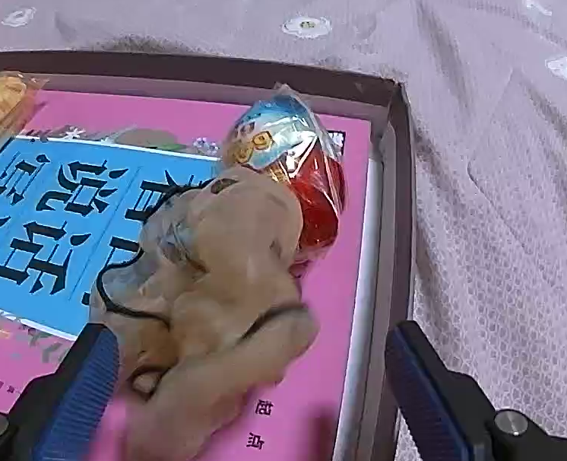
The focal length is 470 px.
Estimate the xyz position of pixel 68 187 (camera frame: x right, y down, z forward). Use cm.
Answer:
(-11.1, -2.2, 22.3)

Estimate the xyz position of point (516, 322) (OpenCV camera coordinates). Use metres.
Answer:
(0.099, 0.040, 0.178)

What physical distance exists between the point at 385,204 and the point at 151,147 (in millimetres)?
128

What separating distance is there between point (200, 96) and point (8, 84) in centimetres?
12.5

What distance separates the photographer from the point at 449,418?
0.078m

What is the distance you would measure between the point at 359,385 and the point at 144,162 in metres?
0.157

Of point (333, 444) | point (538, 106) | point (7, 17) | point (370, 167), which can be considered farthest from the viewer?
point (7, 17)

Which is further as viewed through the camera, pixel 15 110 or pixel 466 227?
pixel 15 110

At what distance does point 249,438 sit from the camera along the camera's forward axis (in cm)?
14.8

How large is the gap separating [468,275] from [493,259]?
17mm

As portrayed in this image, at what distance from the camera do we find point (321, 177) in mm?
171

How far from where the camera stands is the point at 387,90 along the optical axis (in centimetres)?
24.6

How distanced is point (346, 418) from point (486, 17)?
36.9 centimetres

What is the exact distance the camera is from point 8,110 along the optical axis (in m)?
0.239

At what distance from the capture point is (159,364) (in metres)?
0.124

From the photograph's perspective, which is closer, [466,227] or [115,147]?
[466,227]

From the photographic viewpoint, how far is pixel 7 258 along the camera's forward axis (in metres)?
0.193

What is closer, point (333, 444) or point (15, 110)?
point (333, 444)

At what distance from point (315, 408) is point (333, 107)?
0.169 m

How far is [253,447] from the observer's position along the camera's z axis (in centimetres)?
14.6

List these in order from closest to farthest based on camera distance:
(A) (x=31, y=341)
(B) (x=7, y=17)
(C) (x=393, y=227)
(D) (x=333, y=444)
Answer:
(D) (x=333, y=444) → (A) (x=31, y=341) → (C) (x=393, y=227) → (B) (x=7, y=17)

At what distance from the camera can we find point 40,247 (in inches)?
7.81

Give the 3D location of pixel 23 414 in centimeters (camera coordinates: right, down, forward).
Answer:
(-4.8, 3.5, 7.3)
